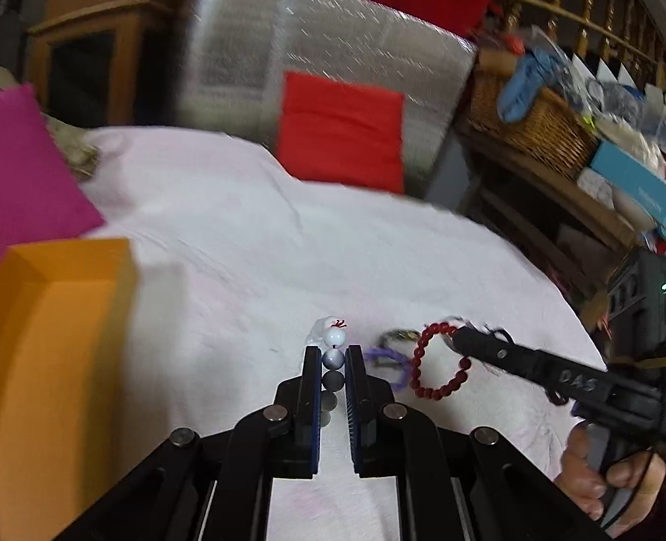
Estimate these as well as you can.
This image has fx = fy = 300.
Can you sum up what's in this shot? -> A black two-jaw gripper is holding a string of grey and white beads over a white cloth, with a second hand-held tool, cushions and household clutter around it.
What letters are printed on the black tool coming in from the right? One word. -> DAS
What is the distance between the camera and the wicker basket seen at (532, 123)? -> 24.6 in
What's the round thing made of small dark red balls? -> It's a red beaded bracelet.
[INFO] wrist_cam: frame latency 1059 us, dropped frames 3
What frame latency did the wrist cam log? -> 1059 us
